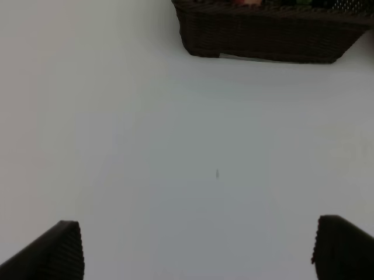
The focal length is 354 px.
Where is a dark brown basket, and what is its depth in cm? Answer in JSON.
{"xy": [268, 35], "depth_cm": 48.1}
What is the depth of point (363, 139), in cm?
46.2
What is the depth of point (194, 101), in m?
0.476
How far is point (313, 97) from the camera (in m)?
0.495
